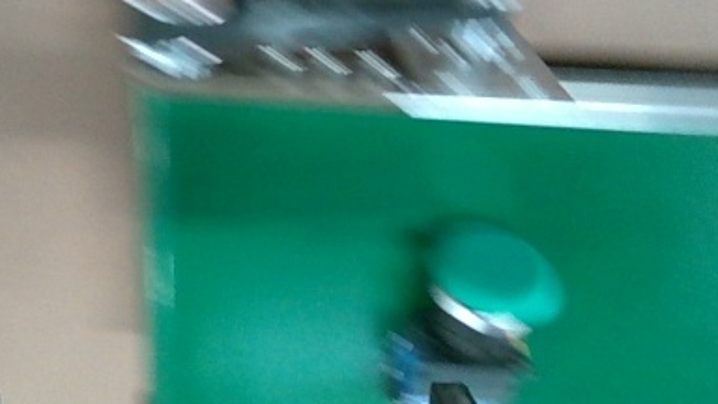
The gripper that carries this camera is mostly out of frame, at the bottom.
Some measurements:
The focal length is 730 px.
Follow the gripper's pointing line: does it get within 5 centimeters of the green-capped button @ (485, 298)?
Nope.
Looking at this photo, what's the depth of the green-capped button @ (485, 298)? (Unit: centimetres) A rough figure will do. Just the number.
23
